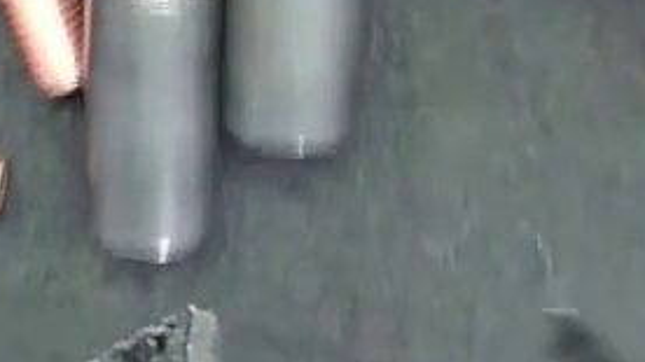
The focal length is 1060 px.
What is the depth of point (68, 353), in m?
0.168
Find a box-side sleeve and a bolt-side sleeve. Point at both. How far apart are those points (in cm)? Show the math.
Box-side sleeve: pixel (290, 8), depth ≈ 14.1 cm
Bolt-side sleeve: pixel (150, 115), depth ≈ 14.3 cm
Offset across the image ≈ 2.4 cm
Depth offset = 14.3 - 14.1 = 0.2 cm
Total distance = √(offset across the image² + depth offset²) = √(2.4² + 0.2²) = 2.4 cm
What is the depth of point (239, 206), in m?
0.160
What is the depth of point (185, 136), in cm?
14.5
